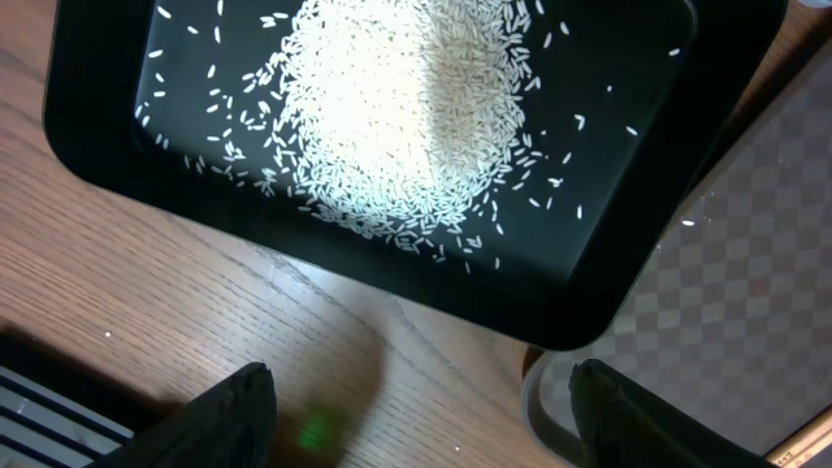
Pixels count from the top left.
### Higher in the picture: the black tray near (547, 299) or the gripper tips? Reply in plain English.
The black tray near (547, 299) is higher in the picture.

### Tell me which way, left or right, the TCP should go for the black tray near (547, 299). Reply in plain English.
My answer: right.

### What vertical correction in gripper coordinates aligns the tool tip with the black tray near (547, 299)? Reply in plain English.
The gripper should go 65 mm down.

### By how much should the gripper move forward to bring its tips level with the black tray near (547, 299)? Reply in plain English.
Still 127 mm.

